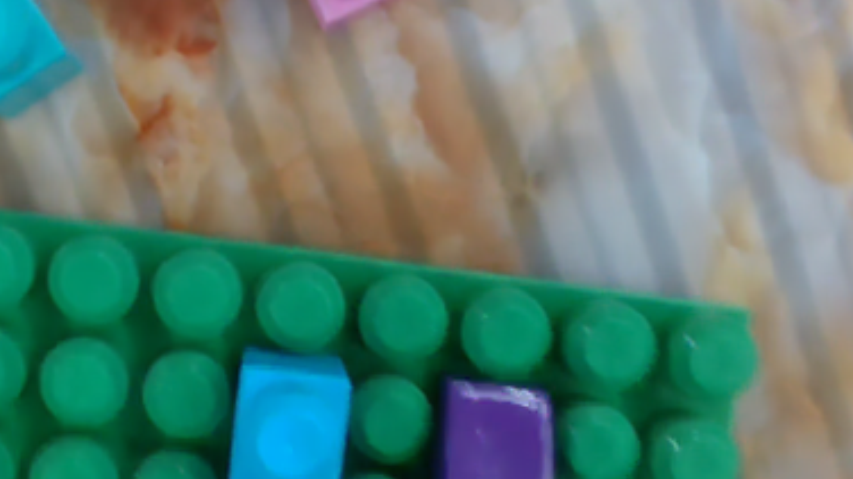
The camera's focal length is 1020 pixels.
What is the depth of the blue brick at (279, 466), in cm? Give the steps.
Physical size ≈ 3.2 cm
Endpoints: (230, 461), (340, 474)
Apparent size = √((340 − 230)² + (474 − 461)²) = 111 px
Depth = focal length × physical size / apparent size = 1020 × 3.2 / 111 = 29.4 cm
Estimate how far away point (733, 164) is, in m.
0.353
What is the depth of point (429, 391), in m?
0.325
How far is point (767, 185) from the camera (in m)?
0.354
